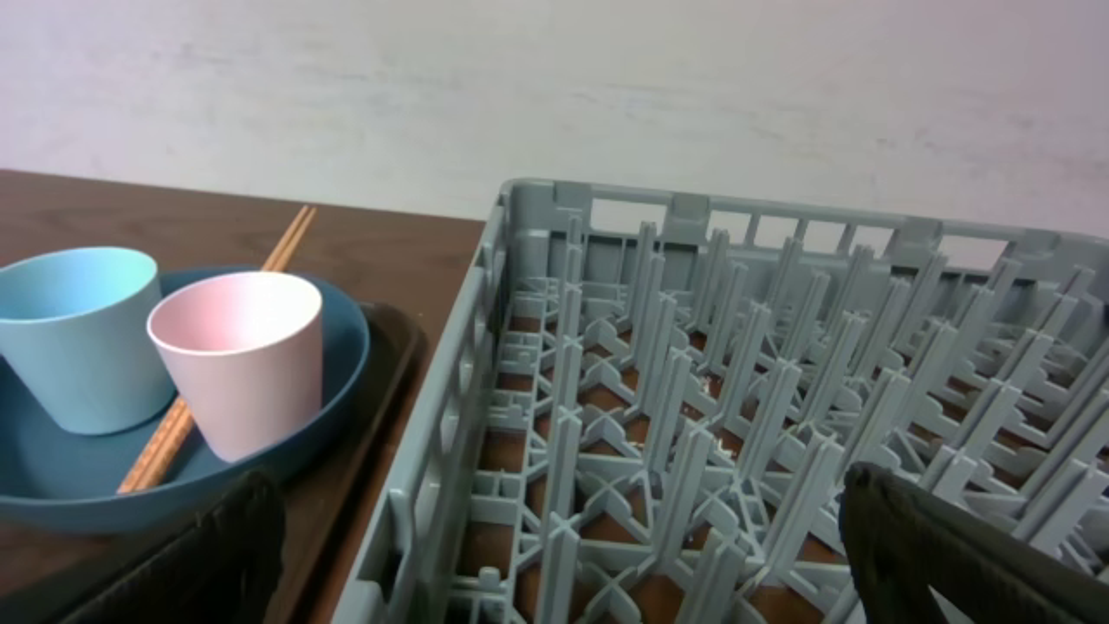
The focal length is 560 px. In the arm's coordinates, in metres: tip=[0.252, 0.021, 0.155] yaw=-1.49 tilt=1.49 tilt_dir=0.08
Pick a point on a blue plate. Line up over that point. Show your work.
Blue plate: at (63, 468)
Going straight down, the gripper lands: below the image
Error right in the image ≈ -0.242 m
Error up in the image ≈ 0.141 m
Image right, in the arm's axes = (cos(yaw), sin(yaw)) = (cos(-1.49), sin(-1.49)) = (0.081, -0.997)
Image up, in the arm's axes = (-sin(yaw), cos(yaw)) = (0.997, 0.081)
Move = error right × image right + error up × image up = -0.242 × (0.081, -0.997) + 0.141 × (0.997, 0.081) = (0.121, 0.253) m
Target = tip + move = (0.252, 0.021) + (0.121, 0.253) = (0.373, 0.274) m
Length of the move = √(0.121² + 0.253²) = 0.280 m
Lined up already (within 0.02 m)? 0.280 ≥ 0.02, so no
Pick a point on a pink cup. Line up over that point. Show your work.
Pink cup: at (236, 331)
Going straight down, the gripper lands: below the image
Error right in the image ≈ -0.168 m
Error up in the image ≈ 0.194 m
Image right, in the arm's axes = (cos(yaw), sin(yaw)) = (cos(-1.49), sin(-1.49)) = (0.081, -0.997)
Image up, in the arm's axes = (-sin(yaw), cos(yaw)) = (0.997, 0.081)
Move = error right × image right + error up × image up = -0.168 × (0.081, -0.997) + 0.194 × (0.997, 0.081) = (0.180, 0.183) m
Target = tip + move = (0.252, 0.021) + (0.180, 0.183) = (0.432, 0.204) m
Length of the move = √(0.180² + 0.183²) = 0.257 m
Lined up already (within 0.02 m)? 0.257 ≥ 0.02, so no
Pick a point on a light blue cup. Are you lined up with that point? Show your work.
Light blue cup: at (78, 293)
Going straight down, the gripper lands: below the image
Error right in the image ≈ -0.260 m
Error up in the image ≈ 0.207 m
Image right, in the arm's axes = (cos(yaw), sin(yaw)) = (cos(-1.49), sin(-1.49)) = (0.081, -0.997)
Image up, in the arm's axes = (-sin(yaw), cos(yaw)) = (0.997, 0.081)
Move = error right × image right + error up × image up = -0.260 × (0.081, -0.997) + 0.207 × (0.997, 0.081) = (0.185, 0.276) m
Target = tip + move = (0.252, 0.021) + (0.185, 0.276) = (0.437, 0.297) m
Length of the move = √(0.185² + 0.276²) = 0.332 m
Lined up (within 0.02 m)? 0.332 ≥ 0.02, so no
